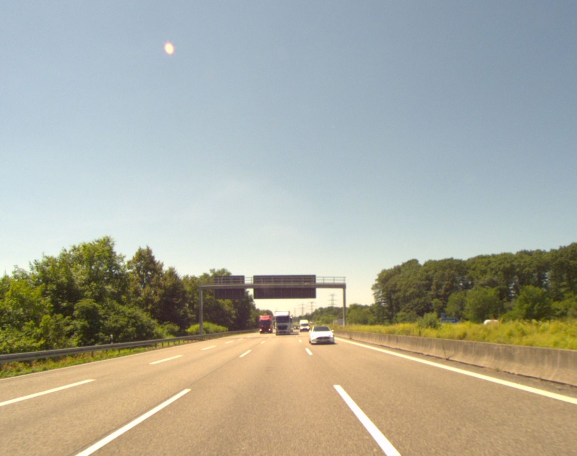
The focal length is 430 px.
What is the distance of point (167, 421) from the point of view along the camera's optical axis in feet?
23.5

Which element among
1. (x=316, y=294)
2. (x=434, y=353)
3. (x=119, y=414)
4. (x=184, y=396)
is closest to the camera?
(x=119, y=414)

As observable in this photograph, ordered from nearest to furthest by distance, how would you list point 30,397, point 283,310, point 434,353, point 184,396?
point 184,396, point 30,397, point 434,353, point 283,310

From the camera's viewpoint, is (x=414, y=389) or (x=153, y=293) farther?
(x=153, y=293)

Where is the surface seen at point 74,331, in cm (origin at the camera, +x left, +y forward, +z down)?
(1639, 3173, 780)

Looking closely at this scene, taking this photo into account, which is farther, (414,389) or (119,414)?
(414,389)

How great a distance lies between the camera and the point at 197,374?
14573 mm

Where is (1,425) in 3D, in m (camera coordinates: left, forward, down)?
(5.34, 7.29, 3.58)

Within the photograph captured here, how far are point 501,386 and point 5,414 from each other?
11.2 m

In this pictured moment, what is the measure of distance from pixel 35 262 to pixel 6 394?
1079 inches

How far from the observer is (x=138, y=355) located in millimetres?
26897

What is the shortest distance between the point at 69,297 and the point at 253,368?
21.3 metres

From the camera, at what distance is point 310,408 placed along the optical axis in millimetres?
7747

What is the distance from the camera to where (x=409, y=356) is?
60.8 ft

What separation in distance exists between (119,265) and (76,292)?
970 cm

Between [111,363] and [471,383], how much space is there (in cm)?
1749

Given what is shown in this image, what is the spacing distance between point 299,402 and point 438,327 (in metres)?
16.1

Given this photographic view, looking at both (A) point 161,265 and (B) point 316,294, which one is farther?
(B) point 316,294

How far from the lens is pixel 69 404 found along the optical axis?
30.2 ft

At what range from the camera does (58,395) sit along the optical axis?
35.0 feet

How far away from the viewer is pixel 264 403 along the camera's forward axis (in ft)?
27.8

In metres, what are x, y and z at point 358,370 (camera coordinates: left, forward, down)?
(-2.41, 14.10, 4.88)

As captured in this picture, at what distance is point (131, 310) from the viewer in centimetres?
3628
